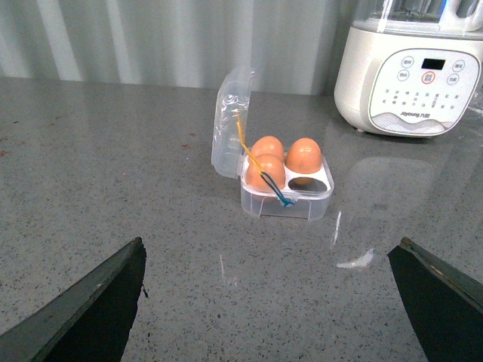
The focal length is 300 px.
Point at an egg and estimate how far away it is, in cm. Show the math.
Location: (269, 145)
Endpoints: (254, 144), (283, 150)
Span in pixels = sqrt((283 - 254)**2 + (150 - 144)**2) = 30 px
Actual span ~ 3.4 cm
Depth = focal length * actual span / span in pixels = 300 * 3.4 / 30 = 34.0 cm
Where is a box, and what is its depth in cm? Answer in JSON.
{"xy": [311, 199], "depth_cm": 30.7}
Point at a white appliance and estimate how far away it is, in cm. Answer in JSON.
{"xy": [408, 79], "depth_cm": 45.1}
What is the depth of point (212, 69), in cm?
73.3
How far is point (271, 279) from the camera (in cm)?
25.6
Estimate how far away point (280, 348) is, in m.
0.206
